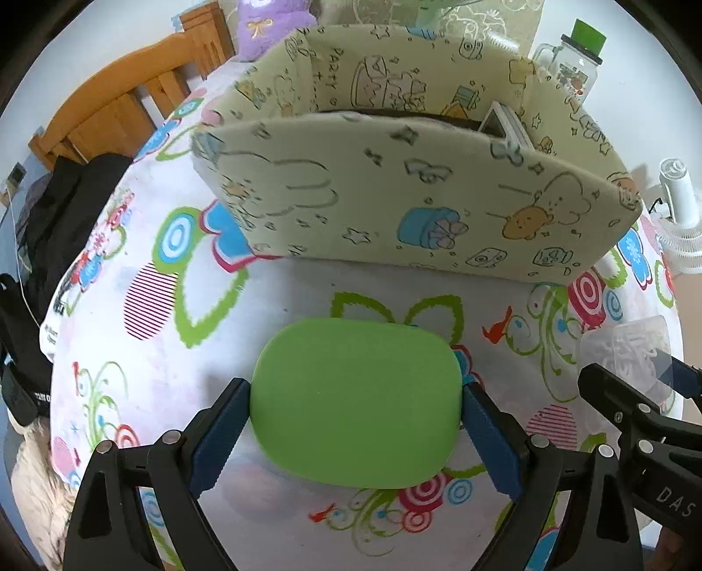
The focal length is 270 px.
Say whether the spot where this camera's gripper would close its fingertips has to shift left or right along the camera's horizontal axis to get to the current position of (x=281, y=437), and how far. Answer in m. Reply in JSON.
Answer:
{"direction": "left", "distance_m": 0.031}

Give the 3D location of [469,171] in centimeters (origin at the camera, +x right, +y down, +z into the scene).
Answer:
(3.9, -4.5, 7.7)

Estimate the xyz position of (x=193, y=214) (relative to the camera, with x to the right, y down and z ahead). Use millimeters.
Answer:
(-127, -73, 177)

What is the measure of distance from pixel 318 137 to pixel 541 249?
0.114 meters

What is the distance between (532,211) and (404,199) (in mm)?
53

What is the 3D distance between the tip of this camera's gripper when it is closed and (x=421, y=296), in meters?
0.062

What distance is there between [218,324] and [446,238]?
5.42 inches

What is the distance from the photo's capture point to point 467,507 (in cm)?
11.6

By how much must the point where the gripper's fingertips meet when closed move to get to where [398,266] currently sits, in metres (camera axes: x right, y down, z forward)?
(0.027, -0.059, 0.029)

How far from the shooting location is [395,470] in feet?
0.318

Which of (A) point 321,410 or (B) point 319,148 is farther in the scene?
(A) point 321,410

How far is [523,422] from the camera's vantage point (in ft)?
0.425

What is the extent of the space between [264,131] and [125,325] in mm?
182

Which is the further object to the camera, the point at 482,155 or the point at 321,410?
the point at 321,410

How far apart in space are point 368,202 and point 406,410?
0.279 feet

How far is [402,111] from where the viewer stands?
0.183 metres

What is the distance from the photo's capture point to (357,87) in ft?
0.534

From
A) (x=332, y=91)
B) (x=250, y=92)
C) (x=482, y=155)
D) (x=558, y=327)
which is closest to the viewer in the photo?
(x=482, y=155)

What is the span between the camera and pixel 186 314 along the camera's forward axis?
6.04 inches

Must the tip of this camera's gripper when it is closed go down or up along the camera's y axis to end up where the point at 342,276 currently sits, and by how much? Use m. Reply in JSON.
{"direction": "up", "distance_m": 0.052}

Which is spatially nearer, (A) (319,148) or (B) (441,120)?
(A) (319,148)

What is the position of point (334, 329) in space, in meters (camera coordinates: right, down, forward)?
(-0.008, 0.010, 0.115)

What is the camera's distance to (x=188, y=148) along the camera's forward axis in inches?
8.24

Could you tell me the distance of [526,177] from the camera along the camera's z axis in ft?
0.234

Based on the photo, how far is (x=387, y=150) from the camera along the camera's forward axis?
0.075 meters

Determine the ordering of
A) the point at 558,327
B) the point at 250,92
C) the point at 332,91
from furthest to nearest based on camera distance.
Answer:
the point at 332,91 → the point at 558,327 → the point at 250,92

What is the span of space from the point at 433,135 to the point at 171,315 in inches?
7.12
